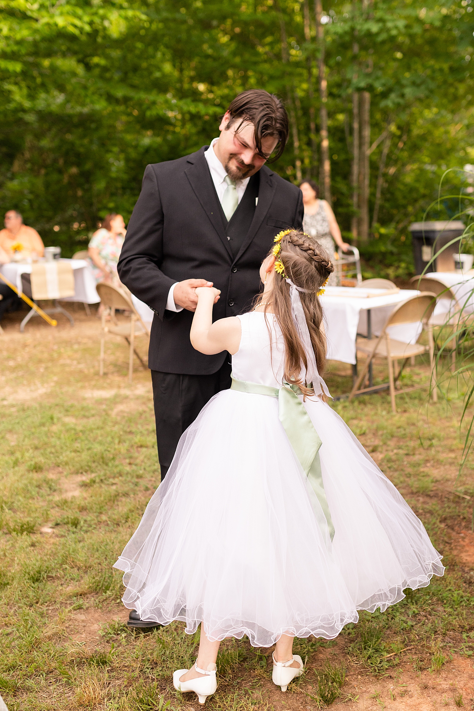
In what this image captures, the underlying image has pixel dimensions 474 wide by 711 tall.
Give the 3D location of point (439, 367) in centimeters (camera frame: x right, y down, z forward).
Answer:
(131, 7, 364)

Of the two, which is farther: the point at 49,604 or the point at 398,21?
the point at 398,21

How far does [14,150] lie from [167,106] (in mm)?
3656

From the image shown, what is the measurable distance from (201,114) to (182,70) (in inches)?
36.1

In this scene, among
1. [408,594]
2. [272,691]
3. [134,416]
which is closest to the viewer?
[272,691]

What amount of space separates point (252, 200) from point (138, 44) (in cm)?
974

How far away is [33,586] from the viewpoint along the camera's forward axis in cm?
252

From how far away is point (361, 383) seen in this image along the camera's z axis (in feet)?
17.3

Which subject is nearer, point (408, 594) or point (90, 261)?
point (408, 594)

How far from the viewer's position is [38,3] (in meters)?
7.64

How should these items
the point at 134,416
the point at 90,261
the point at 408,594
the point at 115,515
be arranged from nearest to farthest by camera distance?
the point at 408,594 → the point at 115,515 → the point at 134,416 → the point at 90,261

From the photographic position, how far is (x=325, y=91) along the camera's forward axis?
394 inches

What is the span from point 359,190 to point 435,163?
9.06 ft

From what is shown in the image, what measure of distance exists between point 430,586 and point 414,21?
946cm

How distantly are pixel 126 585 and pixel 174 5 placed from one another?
10.7 metres

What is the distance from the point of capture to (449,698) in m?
1.86

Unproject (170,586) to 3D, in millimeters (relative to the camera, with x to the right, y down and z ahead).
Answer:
(-202, 702, 1713)

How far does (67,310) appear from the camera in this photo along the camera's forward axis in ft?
32.9

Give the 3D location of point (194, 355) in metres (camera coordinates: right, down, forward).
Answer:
(-0.16, 0.00, 2.07)

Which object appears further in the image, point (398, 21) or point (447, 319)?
point (398, 21)

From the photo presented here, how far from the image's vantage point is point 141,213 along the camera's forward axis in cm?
201

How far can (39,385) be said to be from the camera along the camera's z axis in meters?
5.84

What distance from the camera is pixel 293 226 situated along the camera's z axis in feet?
7.41
